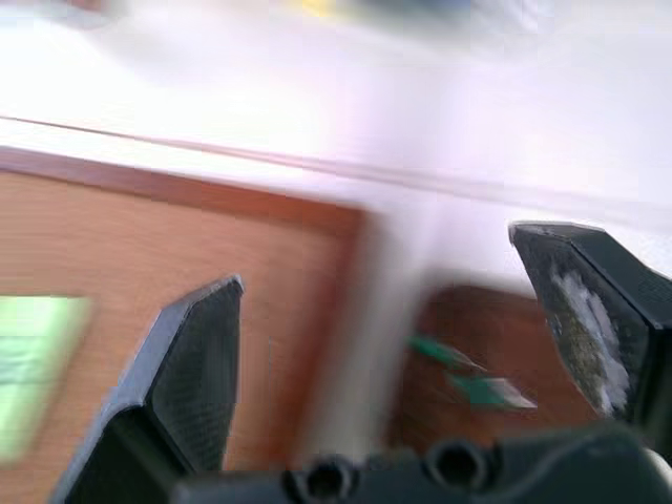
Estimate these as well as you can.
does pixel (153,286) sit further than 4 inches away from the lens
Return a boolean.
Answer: True
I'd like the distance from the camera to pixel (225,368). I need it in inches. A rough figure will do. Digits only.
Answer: 3
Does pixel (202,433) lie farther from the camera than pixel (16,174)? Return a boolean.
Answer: False
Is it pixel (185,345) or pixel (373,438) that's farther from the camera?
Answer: pixel (373,438)
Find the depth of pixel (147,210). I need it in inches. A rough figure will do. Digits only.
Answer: 9
